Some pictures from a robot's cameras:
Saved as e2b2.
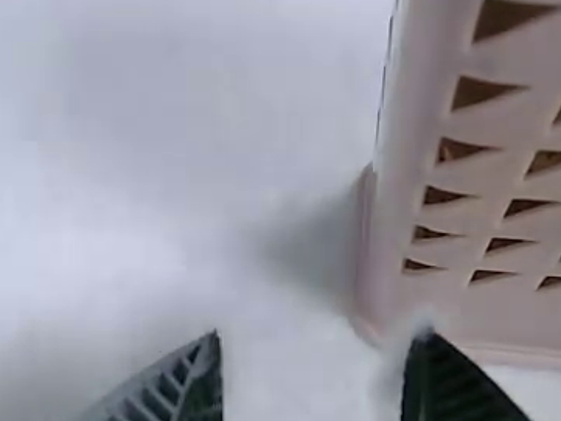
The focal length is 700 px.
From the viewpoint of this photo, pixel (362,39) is 27.0 centimeters away.
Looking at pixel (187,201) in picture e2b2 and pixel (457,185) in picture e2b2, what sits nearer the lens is pixel (457,185) in picture e2b2.
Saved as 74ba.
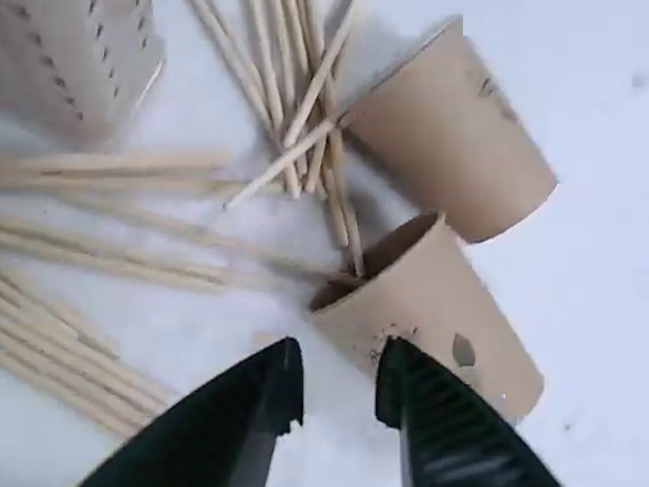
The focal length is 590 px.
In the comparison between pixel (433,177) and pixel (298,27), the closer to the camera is pixel (433,177).
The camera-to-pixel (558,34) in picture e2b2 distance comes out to 9.5 centimeters.
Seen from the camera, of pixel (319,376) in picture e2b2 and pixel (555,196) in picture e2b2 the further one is pixel (319,376) in picture e2b2.
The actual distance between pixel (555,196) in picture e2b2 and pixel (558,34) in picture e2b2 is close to 4.1 centimeters.
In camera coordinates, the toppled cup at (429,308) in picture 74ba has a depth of 23.0 centimeters.
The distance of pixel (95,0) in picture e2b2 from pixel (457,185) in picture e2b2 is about 20.7 centimeters.
